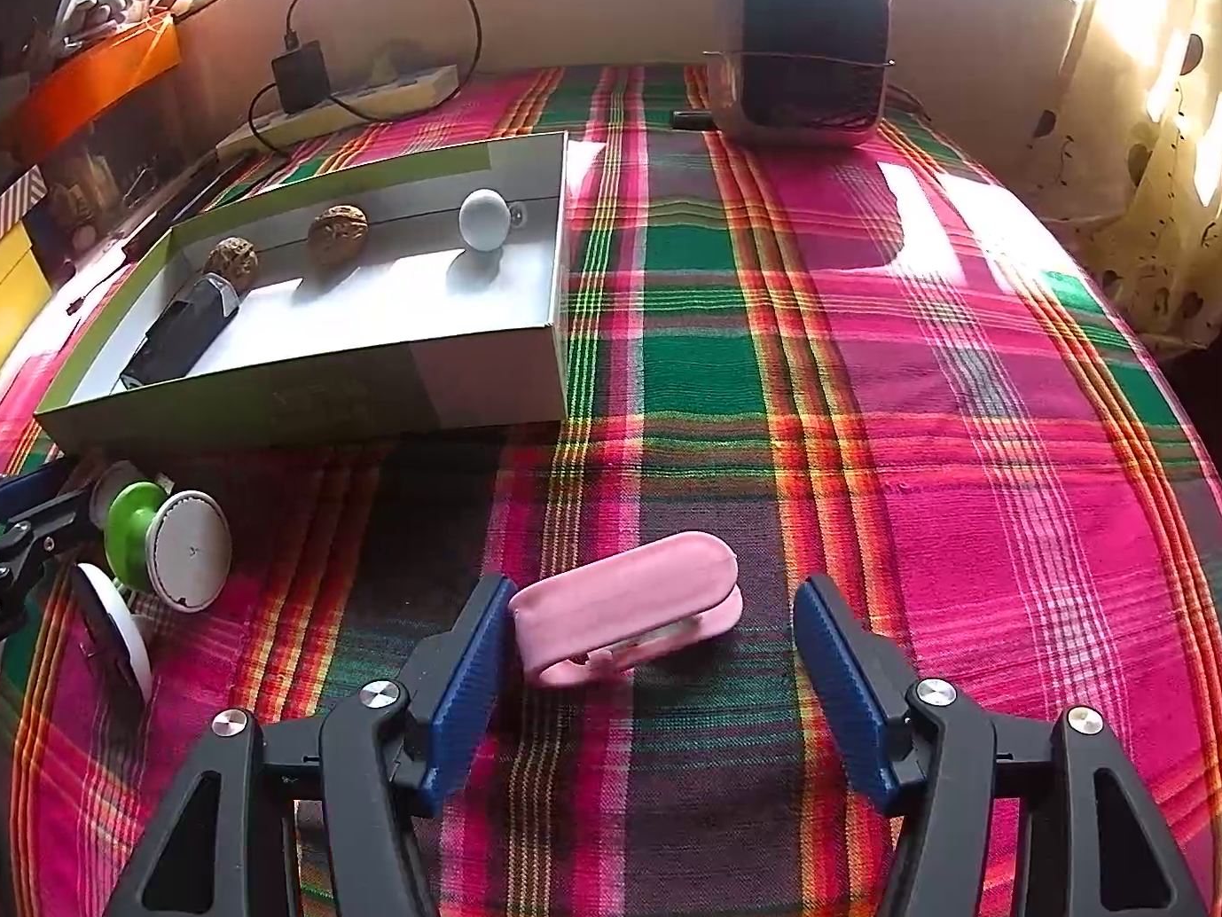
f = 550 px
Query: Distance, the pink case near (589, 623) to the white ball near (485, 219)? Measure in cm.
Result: 16.8 centimetres
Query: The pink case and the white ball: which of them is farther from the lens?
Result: The white ball
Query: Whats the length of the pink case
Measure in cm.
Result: 4.6 centimetres
